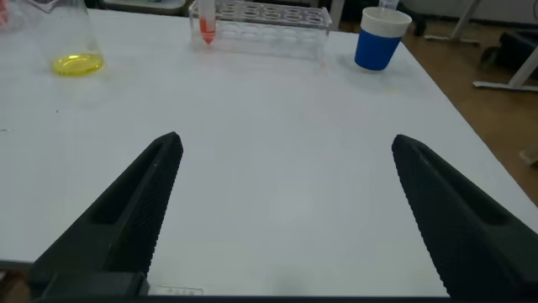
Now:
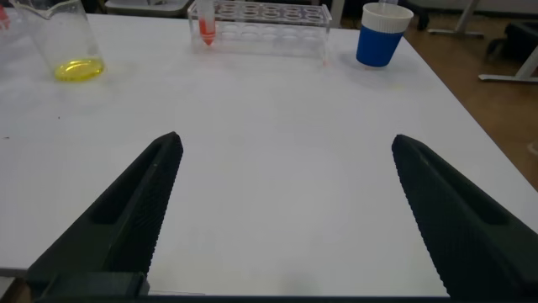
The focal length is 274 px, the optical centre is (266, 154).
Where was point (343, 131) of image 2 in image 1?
[340, 133]
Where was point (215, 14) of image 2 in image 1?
[216, 13]
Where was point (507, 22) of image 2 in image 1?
[502, 31]
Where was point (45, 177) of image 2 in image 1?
[43, 170]
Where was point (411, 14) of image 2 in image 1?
[409, 20]
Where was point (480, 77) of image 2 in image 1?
[474, 83]
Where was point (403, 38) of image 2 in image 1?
[400, 43]
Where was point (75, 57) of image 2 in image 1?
[74, 52]
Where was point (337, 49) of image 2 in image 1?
[336, 51]
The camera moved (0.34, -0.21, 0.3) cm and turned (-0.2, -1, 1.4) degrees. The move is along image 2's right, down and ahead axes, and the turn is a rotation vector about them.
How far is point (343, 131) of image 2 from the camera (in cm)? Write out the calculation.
Match in image 1: (340, 133)
Lens distortion: small
Without the rotation = (340, 133) rotated by (0.2, 1, -1.4) degrees = (345, 130)
Disparity in x = 345 - 343 = 2 px, too small to triangulate
Depth ≈ 35.7 cm
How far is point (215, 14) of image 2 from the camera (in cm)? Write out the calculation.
Match in image 1: (216, 13)
Lens distortion: small
Without the rotation = (216, 13) rotated by (0.2, 1, -1.4) degrees = (217, 13)
Disparity in x = 217 - 215 = 2 px, too small to triangulate
Depth ≈ 47.9 cm
